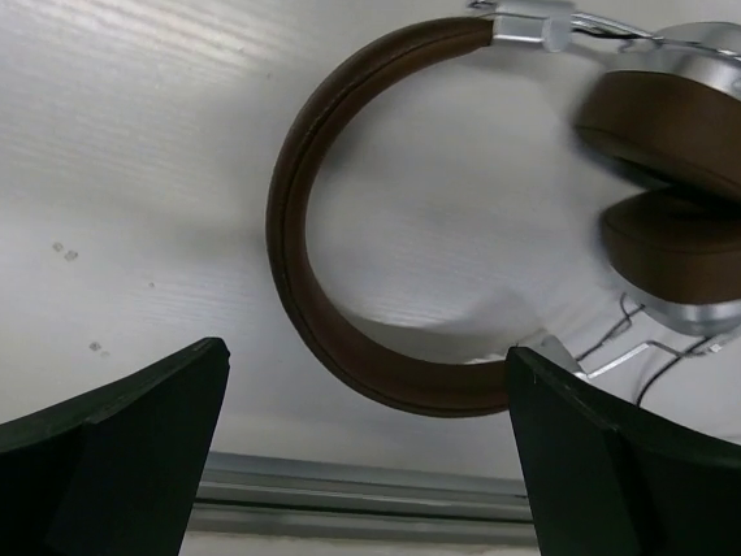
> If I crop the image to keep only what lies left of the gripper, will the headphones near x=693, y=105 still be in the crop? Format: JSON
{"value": "no"}
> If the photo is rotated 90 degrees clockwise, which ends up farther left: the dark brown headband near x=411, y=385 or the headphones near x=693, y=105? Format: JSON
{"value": "the dark brown headband"}
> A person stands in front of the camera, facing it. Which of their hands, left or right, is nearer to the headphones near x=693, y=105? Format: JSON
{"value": "left"}
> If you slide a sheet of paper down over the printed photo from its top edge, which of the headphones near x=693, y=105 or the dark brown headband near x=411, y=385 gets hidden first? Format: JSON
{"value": "the headphones"}
